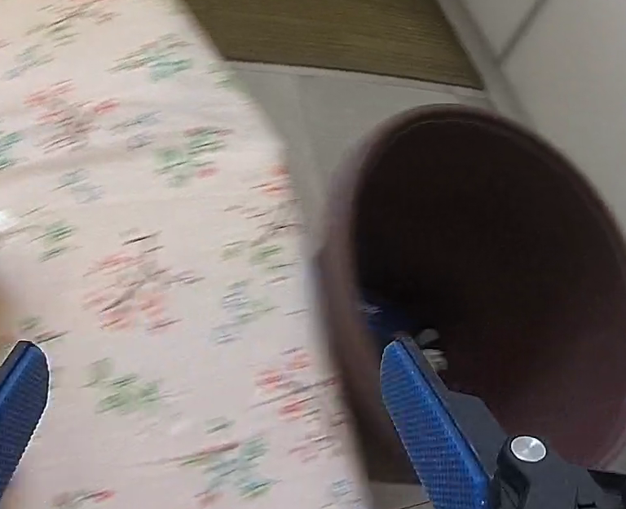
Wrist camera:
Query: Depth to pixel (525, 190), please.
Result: Roughly 377mm.
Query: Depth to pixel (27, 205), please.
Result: Roughly 235mm.
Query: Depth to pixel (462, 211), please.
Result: Roughly 413mm.
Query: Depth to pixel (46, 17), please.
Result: Roughly 295mm.
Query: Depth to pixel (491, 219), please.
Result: Roughly 411mm.
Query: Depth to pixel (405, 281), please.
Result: Roughly 514mm.
